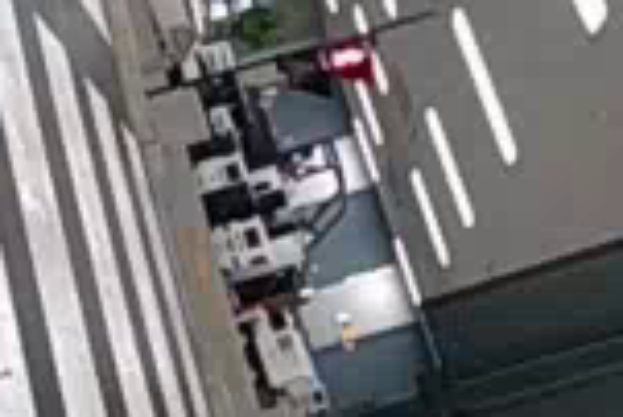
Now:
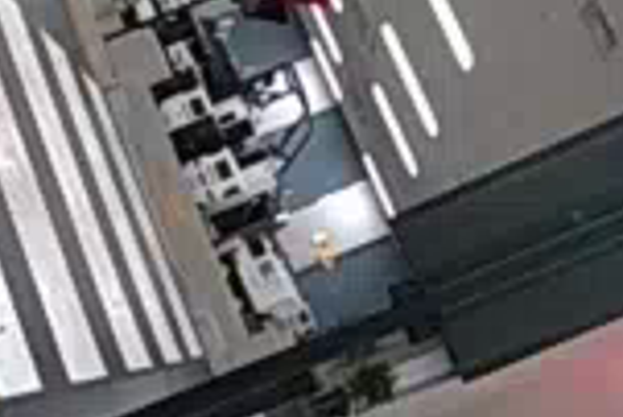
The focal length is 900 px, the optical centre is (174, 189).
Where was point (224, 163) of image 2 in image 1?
[254, 231]
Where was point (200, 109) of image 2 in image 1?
[235, 174]
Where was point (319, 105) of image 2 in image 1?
[355, 184]
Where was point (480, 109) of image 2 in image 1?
[519, 204]
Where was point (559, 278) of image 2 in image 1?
[599, 386]
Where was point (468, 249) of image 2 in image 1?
[504, 344]
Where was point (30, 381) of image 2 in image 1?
out of view
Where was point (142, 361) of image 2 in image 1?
out of view
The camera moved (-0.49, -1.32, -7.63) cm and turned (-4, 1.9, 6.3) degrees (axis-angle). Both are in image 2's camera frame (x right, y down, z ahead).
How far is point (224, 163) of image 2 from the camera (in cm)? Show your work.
Same point in image 1: (254, 231)
Lens distortion: small
Without the rotation = (254, 231) rotated by (4, -1.9, -6.3) degrees = (225, 161)
Disparity in y = 161 − 163 = -2 px, too small to triangulate
Estimated depth ≈ 970.2 cm
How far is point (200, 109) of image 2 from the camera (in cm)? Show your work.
Same point in image 1: (235, 174)
Lens distortion: small
Without the rotation = (235, 174) rotated by (4, -1.9, -6.3) degrees = (200, 106)
Disparity in y = 106 − 109 = -3 px, too small to triangulate
Estimated depth ≈ 944.0 cm
